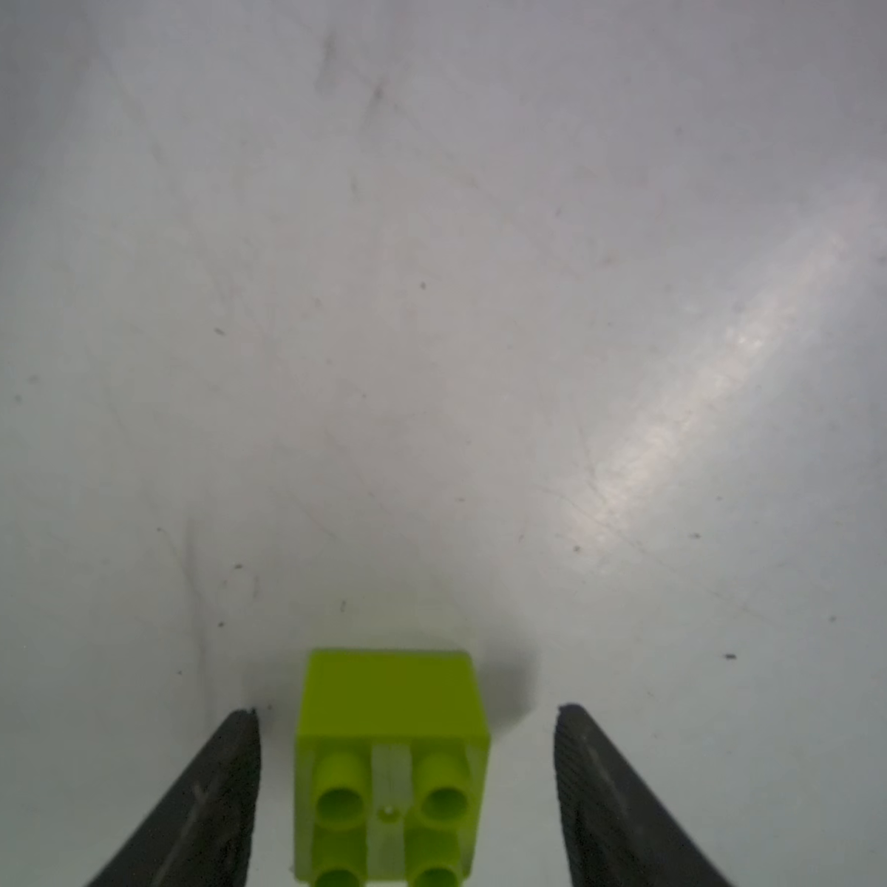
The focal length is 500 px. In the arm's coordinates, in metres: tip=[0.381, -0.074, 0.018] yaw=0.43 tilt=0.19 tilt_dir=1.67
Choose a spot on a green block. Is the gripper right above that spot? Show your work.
Green block: at (393, 731)
Where the gripper would land: (397, 727)
Gap right in the image ≈ -0.002 m
Gap up in the image ≈ 0.017 m
Image right, in the arm's axes = (cos(yaw), sin(yaw)) = (cos(0.43), sin(0.43)) = (0.909, 0.417)
Image up, in the arm's axes = (-sin(yaw), cos(yaw)) = (-0.417, 0.909)
Move = gap right × image right + gap up × image up = -0.002 × (0.909, 0.417) + 0.017 × (-0.417, 0.909) = (-0.009, 0.015) m
New position = tip + move = (0.381, -0.074) + (-0.009, 0.015) = (0.372, -0.059) m
Distance to move = √((-0.009)² + 0.015²) = 0.017 m
Lined up (within 0.02 m)? 0.017 < 0.02, so yes
